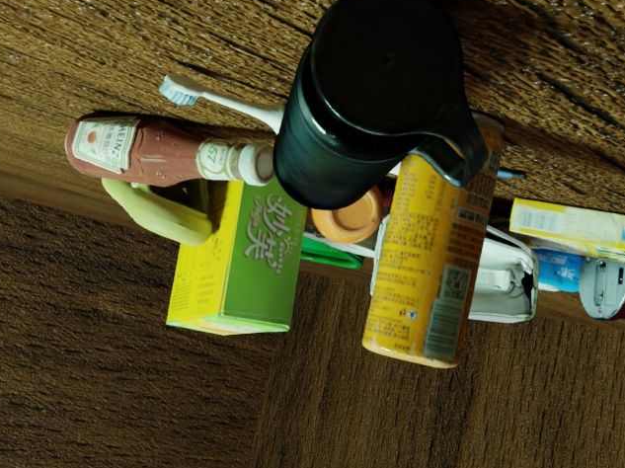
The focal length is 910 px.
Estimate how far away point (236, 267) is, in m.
0.85
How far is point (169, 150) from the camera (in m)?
0.73
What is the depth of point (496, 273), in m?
0.81
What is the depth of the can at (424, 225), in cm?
53.2
